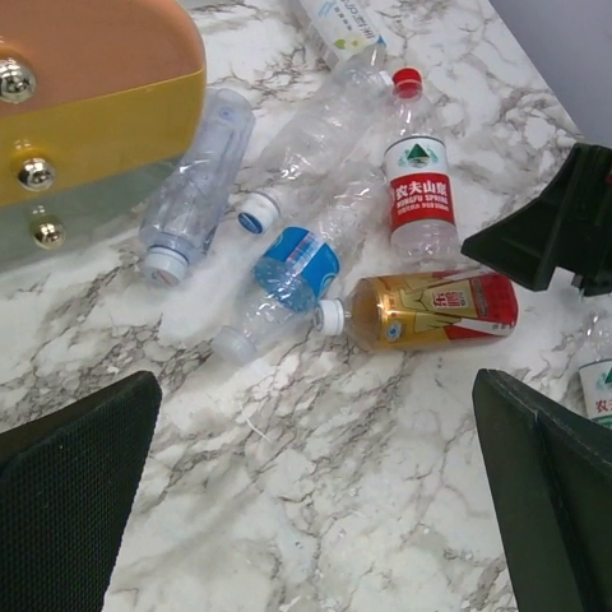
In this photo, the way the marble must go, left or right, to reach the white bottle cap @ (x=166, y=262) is left.
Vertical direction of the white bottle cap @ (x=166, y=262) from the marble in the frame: up
